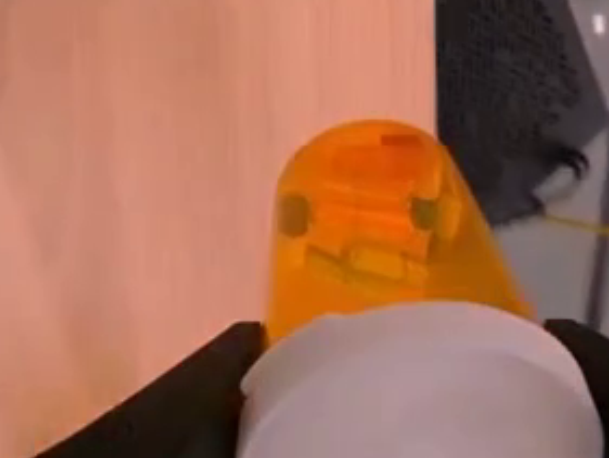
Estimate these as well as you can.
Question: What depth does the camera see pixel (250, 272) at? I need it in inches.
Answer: About 8 in

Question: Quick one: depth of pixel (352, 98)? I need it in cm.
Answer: About 19 cm

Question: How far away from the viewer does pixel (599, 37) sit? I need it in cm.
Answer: About 151 cm

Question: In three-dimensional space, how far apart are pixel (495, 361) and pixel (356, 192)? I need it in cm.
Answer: About 4 cm

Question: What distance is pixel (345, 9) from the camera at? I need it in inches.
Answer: About 7 in

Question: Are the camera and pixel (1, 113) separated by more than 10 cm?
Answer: Yes

